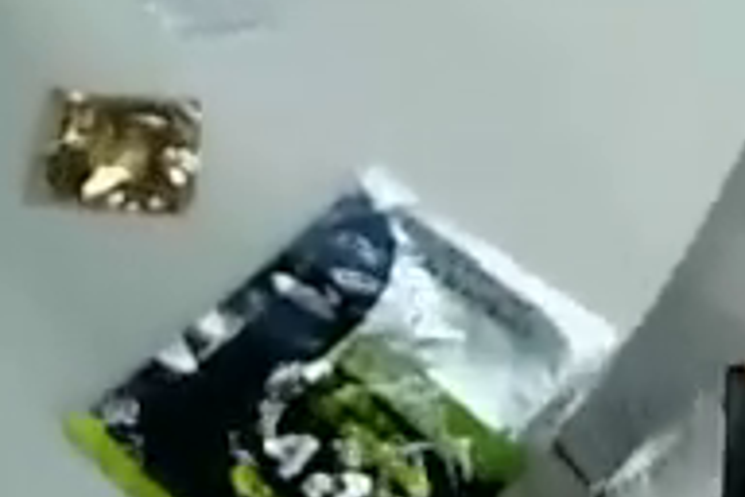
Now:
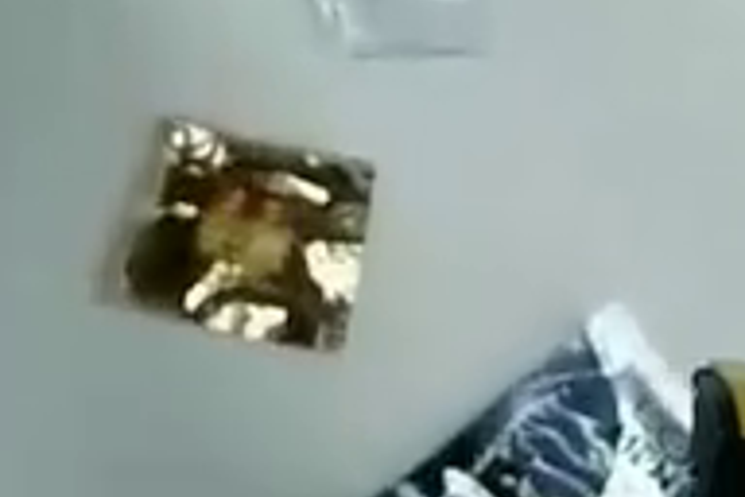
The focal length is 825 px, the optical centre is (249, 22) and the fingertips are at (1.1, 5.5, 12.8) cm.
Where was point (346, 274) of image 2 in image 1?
[188, 167]
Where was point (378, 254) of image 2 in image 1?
[209, 153]
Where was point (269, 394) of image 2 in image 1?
[145, 243]
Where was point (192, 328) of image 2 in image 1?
[86, 209]
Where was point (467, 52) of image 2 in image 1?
[261, 24]
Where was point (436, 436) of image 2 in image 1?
[265, 256]
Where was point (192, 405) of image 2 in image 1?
[92, 257]
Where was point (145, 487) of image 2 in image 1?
[74, 308]
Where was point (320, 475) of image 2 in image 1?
[188, 287]
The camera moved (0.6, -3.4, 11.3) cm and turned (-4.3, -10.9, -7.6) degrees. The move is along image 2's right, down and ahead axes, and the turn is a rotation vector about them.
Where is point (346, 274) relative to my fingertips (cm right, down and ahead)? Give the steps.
In image 1: (188, 167)
Lens distortion: small
With the camera's turn undone = (188, 167) rotated by (4.3, 10.9, 7.6) degrees = (330, 105)
Disparity in y = 105 - 274 = -169 px
Pixels from centre = 105 - 22 = 83 px
Depth = (focal length * move down - pixels from centre * move ahead) / disparity = (825 * (-3.4) - 83 * 11.3) / (-169) = (-2805 - 937.9) / (-169) = -3742.9 / (-169) = 22.1 cm
Right of the camera: about 2.7 cm
Down from the camera: about 7.0 cm
From the fingertips = (right, down, depth) - fingertips = (2.7, 7.0, 22.1) - (1.1, 5.5, 12.8) = (1.6, 1.5, 9.3) cm
Between the fingers? no
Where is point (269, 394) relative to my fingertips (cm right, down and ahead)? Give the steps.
In image 1: (145, 243)
Lens distortion: too large to triangulate
Depth: about 18.6 cm
Right of the camera: about 0.5 cm
Down from the camera: about 9.0 cm
From the fingertips = (right, down, depth) - fingertips = (0.5, 9.0, 18.6) - (1.1, 5.5, 12.8) = (-0.6, 3.5, 5.8) cm
Between the fingers? no
